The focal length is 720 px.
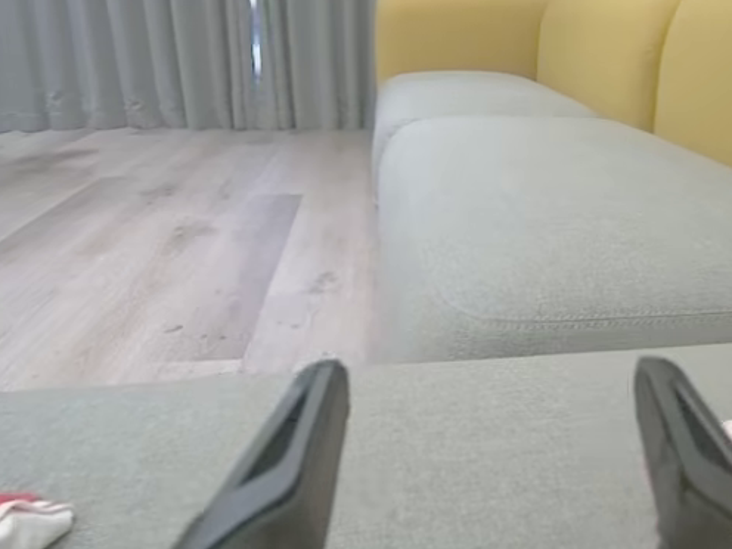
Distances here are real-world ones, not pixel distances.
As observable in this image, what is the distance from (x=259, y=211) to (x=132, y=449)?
190.1 centimetres

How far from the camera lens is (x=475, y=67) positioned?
2732mm

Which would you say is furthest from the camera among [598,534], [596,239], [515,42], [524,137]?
[515,42]

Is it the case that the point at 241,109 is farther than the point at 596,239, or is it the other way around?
the point at 241,109

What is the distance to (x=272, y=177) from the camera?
2.654m

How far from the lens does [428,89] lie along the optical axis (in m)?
2.081

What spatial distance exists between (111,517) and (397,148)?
114.6 centimetres

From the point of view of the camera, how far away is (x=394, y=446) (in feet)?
1.100

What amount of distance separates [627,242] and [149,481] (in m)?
0.510

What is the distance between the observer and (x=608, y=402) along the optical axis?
0.361 meters

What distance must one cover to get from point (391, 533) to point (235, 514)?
0.213 meters

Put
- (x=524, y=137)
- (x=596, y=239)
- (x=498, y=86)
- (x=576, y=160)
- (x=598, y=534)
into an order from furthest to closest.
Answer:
(x=498, y=86)
(x=524, y=137)
(x=576, y=160)
(x=596, y=239)
(x=598, y=534)

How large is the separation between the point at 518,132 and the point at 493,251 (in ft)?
2.149

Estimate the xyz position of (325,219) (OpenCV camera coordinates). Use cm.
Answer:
(-11.0, -15.8, 215.5)

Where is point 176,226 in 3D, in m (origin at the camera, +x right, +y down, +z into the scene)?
(-0.512, -0.129, 2.112)

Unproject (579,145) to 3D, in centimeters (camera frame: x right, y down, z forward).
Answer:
(35.3, -21.6, 117.3)

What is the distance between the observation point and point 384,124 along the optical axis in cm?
189.1

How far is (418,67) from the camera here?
276.2 centimetres

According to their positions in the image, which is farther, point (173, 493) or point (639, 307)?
point (639, 307)

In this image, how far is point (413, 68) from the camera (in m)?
2.765

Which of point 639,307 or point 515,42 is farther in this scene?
point 515,42

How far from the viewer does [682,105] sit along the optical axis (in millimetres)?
1439

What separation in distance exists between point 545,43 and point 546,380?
2.392 m
